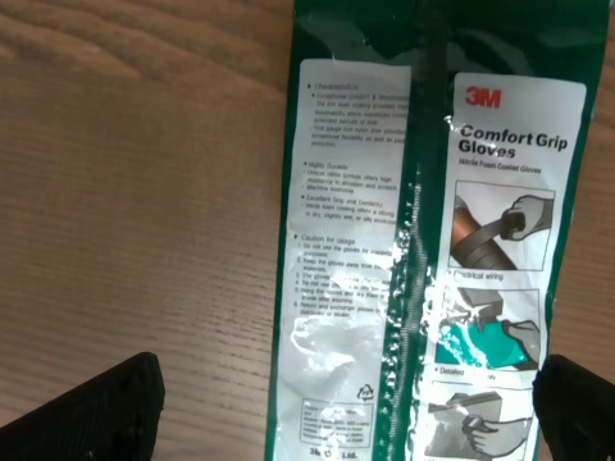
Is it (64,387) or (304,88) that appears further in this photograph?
(64,387)

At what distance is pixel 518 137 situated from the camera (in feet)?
0.574

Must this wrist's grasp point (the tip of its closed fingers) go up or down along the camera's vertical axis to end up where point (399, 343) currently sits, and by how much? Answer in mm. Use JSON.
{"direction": "down", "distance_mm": 19}

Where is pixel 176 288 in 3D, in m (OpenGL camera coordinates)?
(-0.065, -0.029, -0.215)

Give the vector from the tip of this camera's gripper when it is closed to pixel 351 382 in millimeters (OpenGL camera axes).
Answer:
(14, -39, -102)

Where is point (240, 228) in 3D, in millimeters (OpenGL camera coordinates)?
(-32, 1, -209)

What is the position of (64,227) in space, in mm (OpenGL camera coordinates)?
(-120, 2, -217)

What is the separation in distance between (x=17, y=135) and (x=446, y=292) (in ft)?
0.720

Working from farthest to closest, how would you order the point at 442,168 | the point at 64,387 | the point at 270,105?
1. the point at 64,387
2. the point at 270,105
3. the point at 442,168

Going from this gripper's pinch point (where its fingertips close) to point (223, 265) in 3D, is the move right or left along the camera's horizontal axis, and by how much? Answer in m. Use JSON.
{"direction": "left", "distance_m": 0.049}

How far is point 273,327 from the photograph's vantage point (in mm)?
212

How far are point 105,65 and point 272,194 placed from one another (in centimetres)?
10.0

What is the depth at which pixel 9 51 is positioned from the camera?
0.690 ft

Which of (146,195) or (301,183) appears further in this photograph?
(146,195)

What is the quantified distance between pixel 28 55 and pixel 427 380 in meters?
0.245

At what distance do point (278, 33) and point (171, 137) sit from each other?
0.071 m

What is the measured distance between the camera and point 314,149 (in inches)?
7.39

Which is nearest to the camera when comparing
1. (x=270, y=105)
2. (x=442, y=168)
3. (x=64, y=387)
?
(x=442, y=168)

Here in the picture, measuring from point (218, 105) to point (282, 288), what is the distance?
9.2 centimetres

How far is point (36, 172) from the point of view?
0.216 m

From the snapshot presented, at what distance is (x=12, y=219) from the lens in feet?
0.721

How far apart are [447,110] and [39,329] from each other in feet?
0.750

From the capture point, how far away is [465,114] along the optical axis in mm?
176

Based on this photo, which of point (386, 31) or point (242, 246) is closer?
point (386, 31)

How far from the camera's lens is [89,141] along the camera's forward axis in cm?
21.1

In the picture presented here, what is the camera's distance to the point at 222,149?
20.5 centimetres

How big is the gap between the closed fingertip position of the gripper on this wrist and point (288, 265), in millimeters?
104
